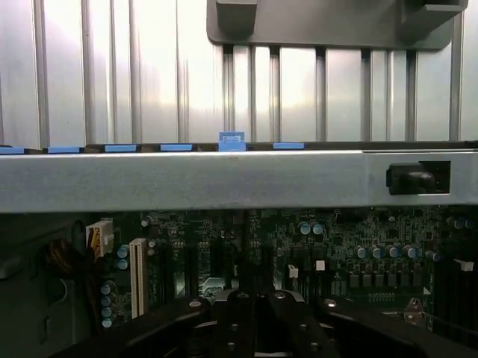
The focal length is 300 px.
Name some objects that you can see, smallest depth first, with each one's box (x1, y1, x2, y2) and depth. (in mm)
1. black plastic latch: [386, 161, 450, 195]; 84 mm
2. blue plastic clip: [218, 131, 246, 151]; 120 mm
3. white cable connector: [288, 264, 299, 278]; 220 mm
4. white cable connector: [315, 260, 326, 271]; 221 mm
5. white cable connector: [454, 259, 474, 271]; 222 mm
6. green computer motherboard: [87, 207, 475, 329]; 239 mm

